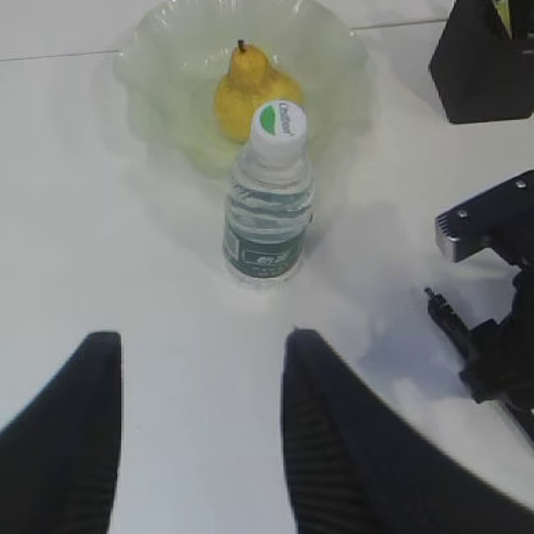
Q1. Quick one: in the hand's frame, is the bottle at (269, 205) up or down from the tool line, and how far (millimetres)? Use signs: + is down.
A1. 77

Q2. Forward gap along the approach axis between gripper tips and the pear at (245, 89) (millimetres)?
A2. 434

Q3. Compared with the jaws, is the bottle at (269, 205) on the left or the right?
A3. right

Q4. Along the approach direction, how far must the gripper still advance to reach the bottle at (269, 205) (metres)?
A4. 0.286

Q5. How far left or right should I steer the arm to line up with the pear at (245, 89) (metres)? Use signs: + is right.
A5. 0.040

